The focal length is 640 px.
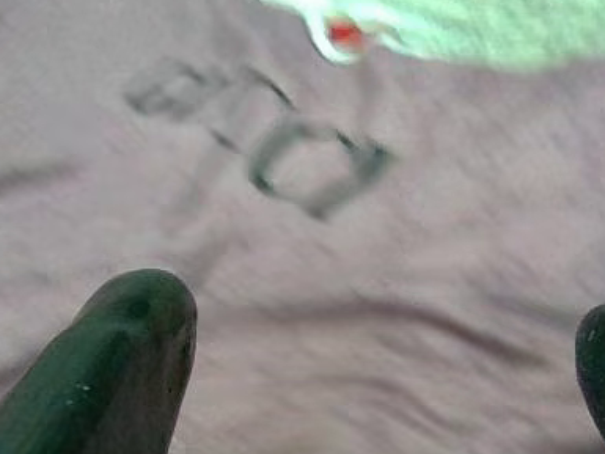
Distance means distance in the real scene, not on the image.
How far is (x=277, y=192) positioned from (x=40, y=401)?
0.520 ft

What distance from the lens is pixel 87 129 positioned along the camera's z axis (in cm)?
28.2

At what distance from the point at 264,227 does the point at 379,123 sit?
0.068 metres

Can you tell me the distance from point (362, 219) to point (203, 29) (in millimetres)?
173

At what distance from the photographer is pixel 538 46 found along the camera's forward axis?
28.6 centimetres

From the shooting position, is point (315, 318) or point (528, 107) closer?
point (315, 318)

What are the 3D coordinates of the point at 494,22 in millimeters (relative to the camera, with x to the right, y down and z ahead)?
(94, -100, 315)

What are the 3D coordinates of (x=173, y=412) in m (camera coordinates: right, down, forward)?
(-0.019, 0.028, 0.094)

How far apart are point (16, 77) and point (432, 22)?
21.7cm

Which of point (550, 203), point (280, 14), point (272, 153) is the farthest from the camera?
point (280, 14)

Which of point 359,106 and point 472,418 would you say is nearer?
point 472,418

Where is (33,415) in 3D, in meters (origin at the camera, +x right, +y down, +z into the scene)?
(-0.026, 0.019, 0.063)

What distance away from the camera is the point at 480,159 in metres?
0.225

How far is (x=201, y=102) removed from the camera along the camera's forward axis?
0.271m

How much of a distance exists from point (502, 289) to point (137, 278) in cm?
11.0

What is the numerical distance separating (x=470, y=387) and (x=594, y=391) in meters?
0.060

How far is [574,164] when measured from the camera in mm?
209

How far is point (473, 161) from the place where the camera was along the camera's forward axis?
0.737 feet

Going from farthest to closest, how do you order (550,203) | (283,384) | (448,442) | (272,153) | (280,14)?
(280,14) → (272,153) → (550,203) → (283,384) → (448,442)

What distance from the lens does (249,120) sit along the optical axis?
25.3 centimetres

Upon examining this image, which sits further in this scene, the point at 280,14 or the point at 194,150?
the point at 280,14

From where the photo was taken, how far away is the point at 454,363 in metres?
0.158

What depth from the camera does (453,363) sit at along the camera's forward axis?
0.158 meters
